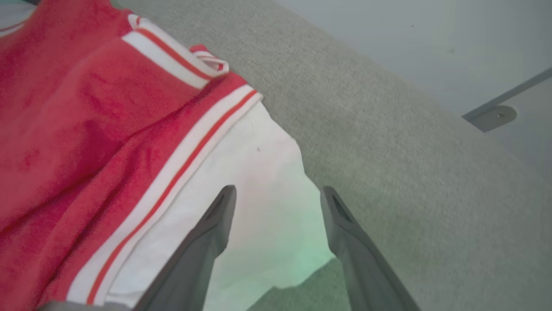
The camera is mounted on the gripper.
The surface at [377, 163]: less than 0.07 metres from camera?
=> Nope.
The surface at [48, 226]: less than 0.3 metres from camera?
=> Yep.
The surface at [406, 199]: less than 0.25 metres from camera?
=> Yep.
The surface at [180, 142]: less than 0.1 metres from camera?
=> Nope.
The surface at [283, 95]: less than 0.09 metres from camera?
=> Nope.
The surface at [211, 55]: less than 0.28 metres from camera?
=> Yep.
